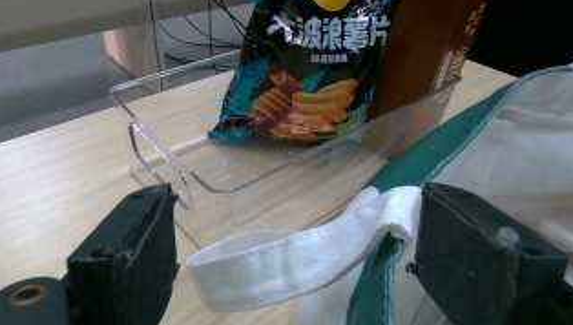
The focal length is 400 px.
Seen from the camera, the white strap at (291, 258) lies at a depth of 15.3 centimeters.
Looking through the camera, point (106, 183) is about 32.7 centimeters away.
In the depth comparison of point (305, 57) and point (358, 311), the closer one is point (358, 311).
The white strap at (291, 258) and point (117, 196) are 21.5 centimeters apart.
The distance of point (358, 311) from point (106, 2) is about 156.6 centimeters.
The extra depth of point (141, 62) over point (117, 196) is 140.9 centimeters.
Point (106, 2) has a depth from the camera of 140.6 centimeters.
